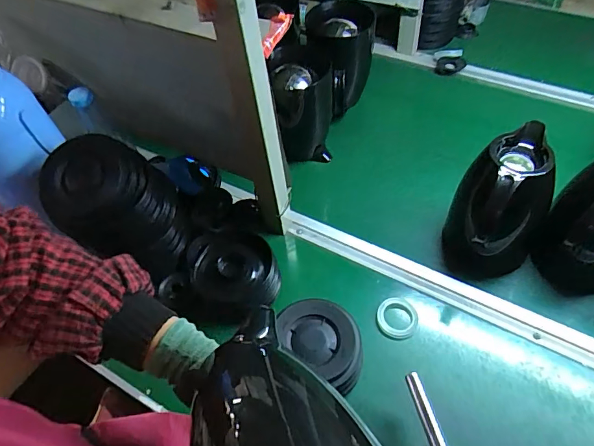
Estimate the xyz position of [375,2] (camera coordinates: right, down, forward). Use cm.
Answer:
(15.5, -43.8, 86.0)

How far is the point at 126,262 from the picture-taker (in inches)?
16.00

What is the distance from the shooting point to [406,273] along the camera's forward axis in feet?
2.120

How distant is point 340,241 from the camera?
0.695 m

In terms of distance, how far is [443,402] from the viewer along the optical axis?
0.548 meters

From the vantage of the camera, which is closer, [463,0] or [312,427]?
[312,427]

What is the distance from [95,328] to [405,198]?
1.705 feet

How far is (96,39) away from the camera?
0.633 metres

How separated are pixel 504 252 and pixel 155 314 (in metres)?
0.489

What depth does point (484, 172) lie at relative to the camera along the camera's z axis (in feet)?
1.850

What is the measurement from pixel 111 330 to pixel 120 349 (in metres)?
0.023

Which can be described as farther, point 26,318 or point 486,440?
point 486,440

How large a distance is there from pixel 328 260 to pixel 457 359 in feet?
0.763

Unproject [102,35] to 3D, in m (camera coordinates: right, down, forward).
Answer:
(-0.279, -0.268, 0.620)

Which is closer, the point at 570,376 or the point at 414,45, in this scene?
the point at 570,376

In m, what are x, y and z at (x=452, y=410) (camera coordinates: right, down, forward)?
(0.195, 0.235, 0.542)

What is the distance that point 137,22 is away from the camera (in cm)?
56.3

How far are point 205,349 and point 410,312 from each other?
1.072 ft

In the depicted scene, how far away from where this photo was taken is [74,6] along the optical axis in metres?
0.604

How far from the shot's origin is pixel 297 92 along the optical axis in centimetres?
66.6

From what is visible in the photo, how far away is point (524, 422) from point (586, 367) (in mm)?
113

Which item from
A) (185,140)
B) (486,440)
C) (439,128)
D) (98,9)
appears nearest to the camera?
(486,440)

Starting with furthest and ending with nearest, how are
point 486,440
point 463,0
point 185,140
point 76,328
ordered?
point 463,0
point 185,140
point 486,440
point 76,328
